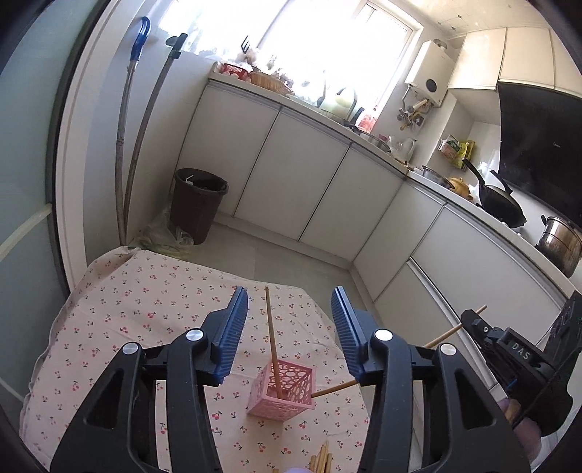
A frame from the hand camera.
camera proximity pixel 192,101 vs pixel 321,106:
pixel 192,101
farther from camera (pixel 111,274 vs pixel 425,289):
pixel 425,289
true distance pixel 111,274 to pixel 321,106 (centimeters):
153.5
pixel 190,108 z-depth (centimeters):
84.8
